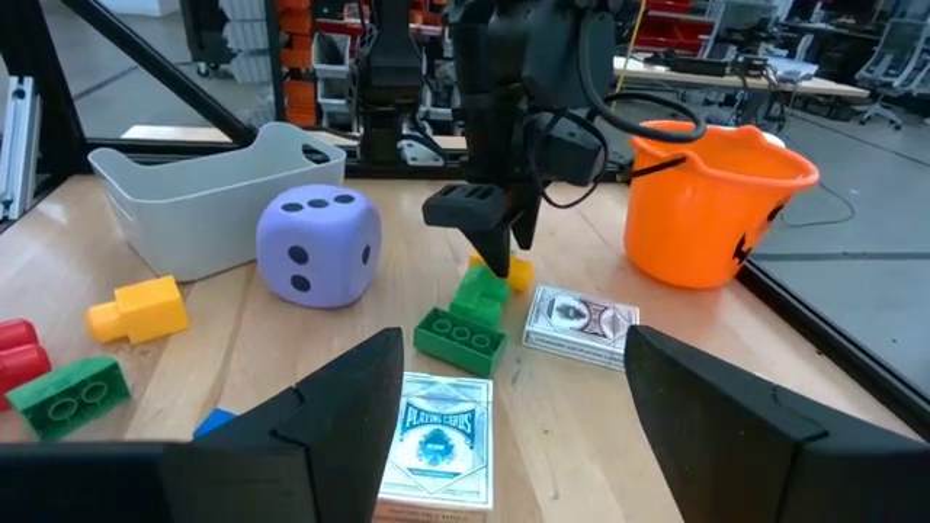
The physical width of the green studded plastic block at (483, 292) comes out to 4.1 cm.
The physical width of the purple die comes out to 9.8 cm.
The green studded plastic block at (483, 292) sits 38.8 cm from the camera.
